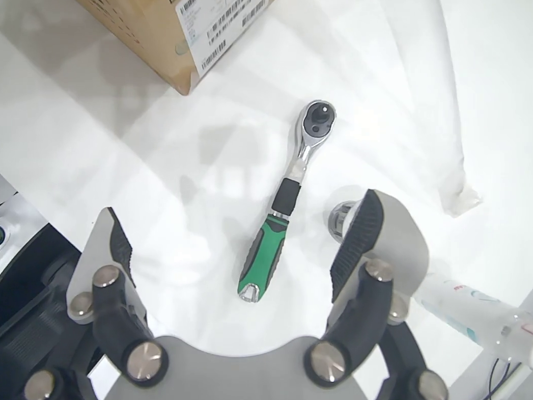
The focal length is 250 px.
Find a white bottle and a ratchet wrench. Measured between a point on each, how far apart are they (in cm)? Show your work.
White bottle: at (503, 329), depth ≈ 16.1 cm
Ratchet wrench: at (313, 126), depth ≈ 23.4 cm
Gap in the image plane ≈ 19.8 cm
Depth gap = 23.4 - 16.1 = 7.3 cm
Total distance = √(gap in the image plane² + depth gap²) = √(19.8² + 7.3²) = 21.1 cm
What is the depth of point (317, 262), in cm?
25.6
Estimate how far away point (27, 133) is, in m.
0.26
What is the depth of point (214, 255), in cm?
25.7
